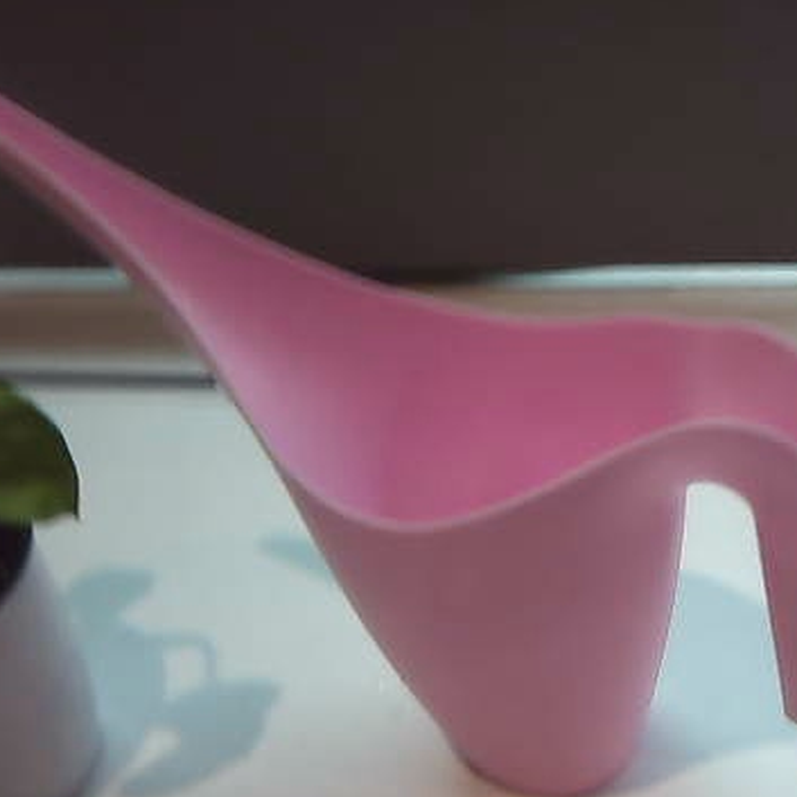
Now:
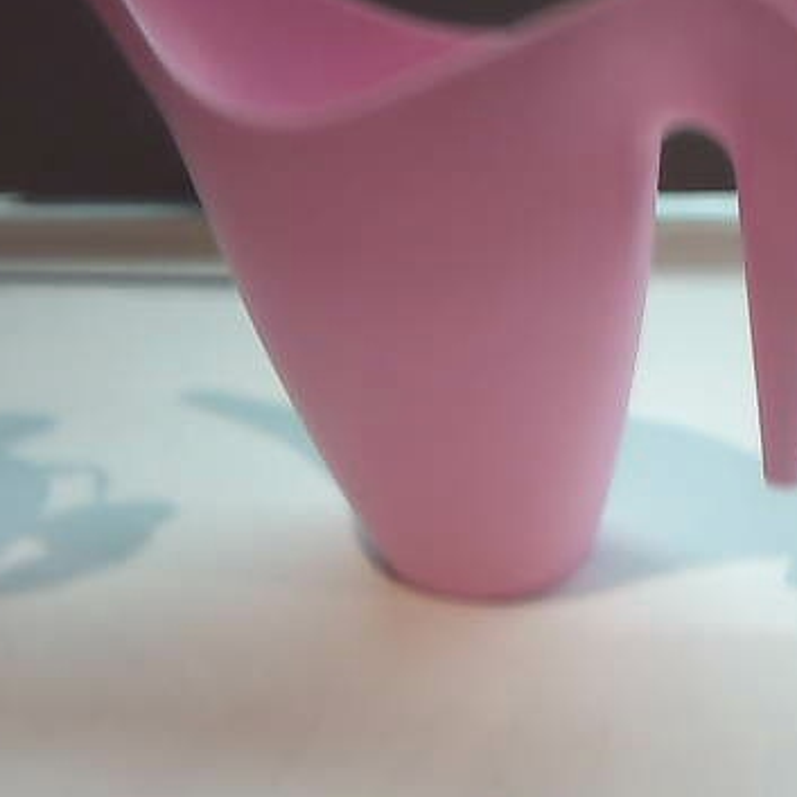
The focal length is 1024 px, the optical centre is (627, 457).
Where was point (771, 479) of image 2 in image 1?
[791, 719]
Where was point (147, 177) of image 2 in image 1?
hidden
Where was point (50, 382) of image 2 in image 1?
[139, 529]
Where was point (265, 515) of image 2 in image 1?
[357, 695]
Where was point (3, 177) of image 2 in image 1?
[43, 260]
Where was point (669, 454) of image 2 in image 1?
[699, 613]
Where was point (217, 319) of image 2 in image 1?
hidden
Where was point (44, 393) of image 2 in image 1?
[136, 543]
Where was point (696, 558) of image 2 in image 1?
[729, 741]
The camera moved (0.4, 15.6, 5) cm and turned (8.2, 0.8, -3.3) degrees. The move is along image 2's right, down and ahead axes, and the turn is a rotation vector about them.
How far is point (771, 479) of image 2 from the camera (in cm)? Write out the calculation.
Match in image 1: (791, 719)
Lens distortion: small
Without the rotation = (791, 719) rotated by (-8.2, -0.8, 3.3) degrees = (764, 891)
Shift in y = 891 − 479 = 412 px
Pixels from centre = 891 − 457 = 434 px
Depth = (focal length × move down − pixels from centre × move ahead) / shift = (1024 × 15.6 − 434 × 5) / 412 = (15974.4 − 2170) / 412 = 13804.4 / 412 = 33.5 cm
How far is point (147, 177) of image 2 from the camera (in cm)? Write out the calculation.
Match in image 1: hidden, so can't triangulate
Depth ≈ 80.3 cm
